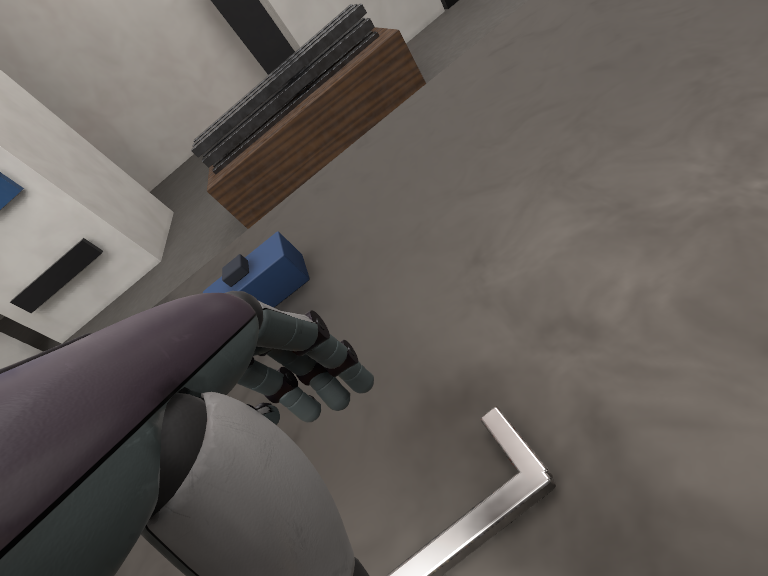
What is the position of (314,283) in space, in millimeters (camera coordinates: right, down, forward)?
(-77, -5, 438)

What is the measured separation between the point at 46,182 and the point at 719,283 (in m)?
4.223

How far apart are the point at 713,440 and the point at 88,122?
759.9cm

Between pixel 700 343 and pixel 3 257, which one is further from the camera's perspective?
pixel 3 257

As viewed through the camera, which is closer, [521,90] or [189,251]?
[521,90]

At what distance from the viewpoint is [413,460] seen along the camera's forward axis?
0.818 ft

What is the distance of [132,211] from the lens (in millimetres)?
3959

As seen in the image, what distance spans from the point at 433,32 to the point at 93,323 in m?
4.157

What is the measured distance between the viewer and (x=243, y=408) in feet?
0.272

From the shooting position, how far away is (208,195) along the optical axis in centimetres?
434.5

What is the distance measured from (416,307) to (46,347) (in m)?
5.311

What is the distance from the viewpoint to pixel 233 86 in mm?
6112

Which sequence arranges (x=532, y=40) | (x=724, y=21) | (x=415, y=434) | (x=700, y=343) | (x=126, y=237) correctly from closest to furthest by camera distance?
(x=700, y=343)
(x=415, y=434)
(x=724, y=21)
(x=532, y=40)
(x=126, y=237)

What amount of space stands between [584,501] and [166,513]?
191mm

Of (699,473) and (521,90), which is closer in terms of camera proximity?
(699,473)

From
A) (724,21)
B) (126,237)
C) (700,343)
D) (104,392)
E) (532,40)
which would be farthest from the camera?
(126,237)

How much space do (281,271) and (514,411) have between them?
0.940 feet

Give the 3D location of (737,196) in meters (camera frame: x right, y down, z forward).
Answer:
(0.213, -0.055, 0.239)

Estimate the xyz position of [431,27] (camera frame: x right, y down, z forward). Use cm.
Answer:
(43.7, -239.6, 364.0)

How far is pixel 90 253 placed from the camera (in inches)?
137.49

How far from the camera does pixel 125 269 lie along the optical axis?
147.56 inches

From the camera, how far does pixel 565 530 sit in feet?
0.613

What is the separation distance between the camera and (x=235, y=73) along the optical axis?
19.777 ft
